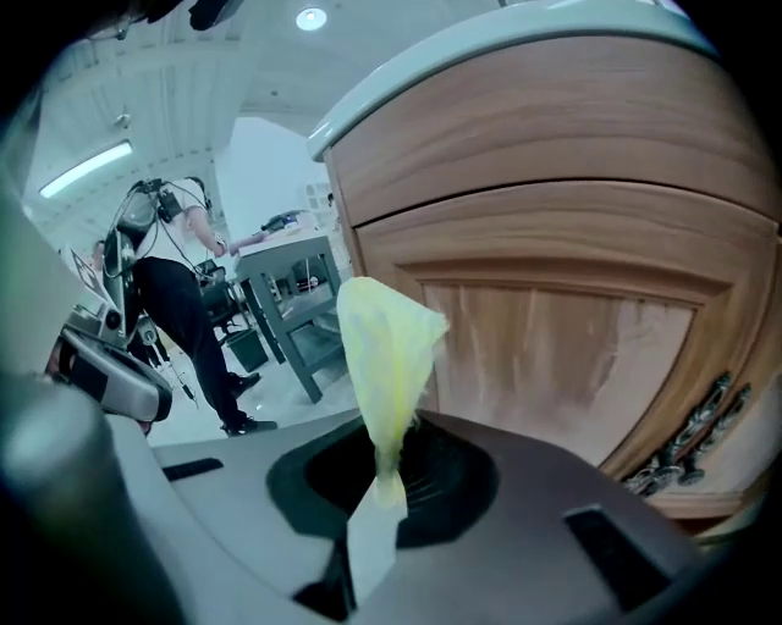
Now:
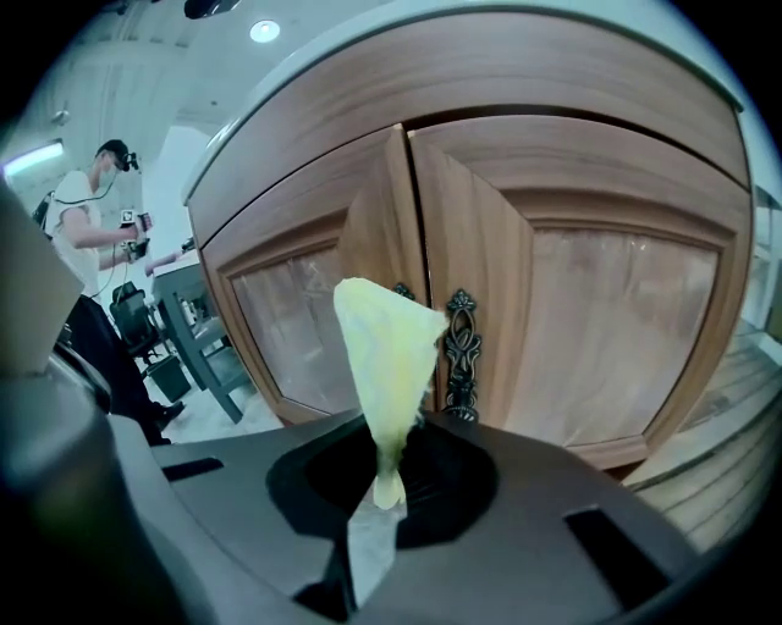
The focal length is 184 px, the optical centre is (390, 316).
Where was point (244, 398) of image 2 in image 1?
[326, 380]
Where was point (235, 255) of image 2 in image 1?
[480, 254]
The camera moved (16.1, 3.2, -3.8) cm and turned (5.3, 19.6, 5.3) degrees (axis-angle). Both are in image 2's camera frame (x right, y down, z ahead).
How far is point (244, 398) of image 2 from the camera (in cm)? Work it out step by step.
Match in image 1: (326, 380)
Lens distortion: too large to triangulate
Estimated depth ≈ 85.3 cm
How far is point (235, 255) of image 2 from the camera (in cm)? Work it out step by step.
Match in image 1: (480, 254)
Lens distortion: too large to triangulate
Estimated depth ≈ 14.3 cm
